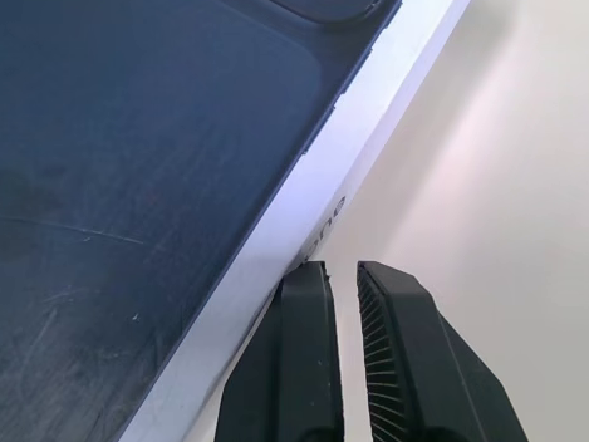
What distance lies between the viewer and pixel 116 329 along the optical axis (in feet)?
0.287

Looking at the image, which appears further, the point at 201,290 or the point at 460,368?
the point at 201,290

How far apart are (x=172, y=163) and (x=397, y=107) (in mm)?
48

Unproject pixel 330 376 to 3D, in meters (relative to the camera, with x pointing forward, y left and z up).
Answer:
(0.063, -0.005, -0.020)

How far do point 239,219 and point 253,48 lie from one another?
0.119 feet

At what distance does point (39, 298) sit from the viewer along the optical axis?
8.8 cm

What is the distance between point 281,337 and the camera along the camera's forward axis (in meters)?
0.070

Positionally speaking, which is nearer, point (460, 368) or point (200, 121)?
point (460, 368)

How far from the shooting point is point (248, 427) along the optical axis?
5.9 cm

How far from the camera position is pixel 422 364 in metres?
0.065

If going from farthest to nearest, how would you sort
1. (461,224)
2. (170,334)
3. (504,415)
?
(461,224) → (170,334) → (504,415)

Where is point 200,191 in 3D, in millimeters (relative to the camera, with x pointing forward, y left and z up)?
(95, 18, 6)

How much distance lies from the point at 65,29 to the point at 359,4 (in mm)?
61

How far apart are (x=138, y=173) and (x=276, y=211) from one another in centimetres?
2.8

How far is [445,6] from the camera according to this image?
0.341 ft

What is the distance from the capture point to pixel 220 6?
0.346 ft

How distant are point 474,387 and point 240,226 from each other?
0.050 metres

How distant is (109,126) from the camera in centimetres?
9.8

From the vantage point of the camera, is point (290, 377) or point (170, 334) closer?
point (290, 377)

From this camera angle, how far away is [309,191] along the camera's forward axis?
0.093 m

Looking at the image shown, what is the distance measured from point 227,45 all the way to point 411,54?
3.7 centimetres

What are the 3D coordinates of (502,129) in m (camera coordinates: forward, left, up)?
(0.150, -0.063, 0.027)

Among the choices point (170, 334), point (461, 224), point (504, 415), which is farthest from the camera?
point (461, 224)
